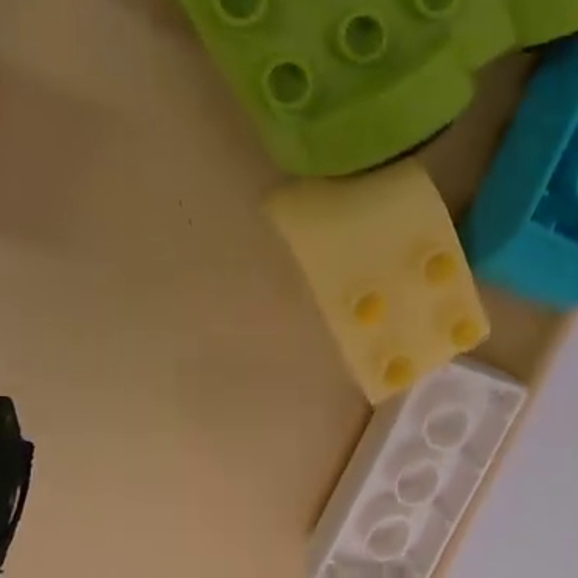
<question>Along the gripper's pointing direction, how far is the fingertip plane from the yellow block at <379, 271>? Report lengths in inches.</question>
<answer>~1.4 inches.</answer>
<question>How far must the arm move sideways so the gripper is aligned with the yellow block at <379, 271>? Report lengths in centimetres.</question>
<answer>1.3 centimetres right.</answer>
